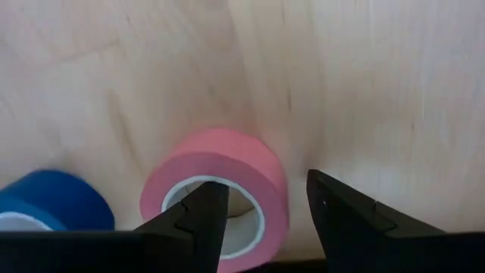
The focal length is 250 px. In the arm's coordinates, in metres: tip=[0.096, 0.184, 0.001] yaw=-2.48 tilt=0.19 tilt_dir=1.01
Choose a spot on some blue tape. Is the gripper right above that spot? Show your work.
Blue tape: at (49, 196)
Going straight down, the gripper lands at: (267, 180)
Offset right in the image ~ -0.109 m
Offset up in the image ~ -0.016 m
Image right, in the arm's axes = (cos(yaw), sin(yaw)) = (cos(-2.48), sin(-2.48)) = (-0.789, -0.614)
Image up, in the arm's axes = (-sin(yaw), cos(yaw)) = (0.614, -0.789)
Move = offset right * image right + offset up * image up = -0.109 * (-0.789, -0.614) + (-0.016) * (0.614, -0.789) = (0.076, 0.080) m
Goal = tip + move = (0.096, 0.184) + (0.076, 0.080) = (0.172, 0.264) m
Distance to move = sqrt(0.076**2 + 0.080**2) = 0.110 m
Lined up (within 0.02 m)? 0.110 >= 0.02, so no
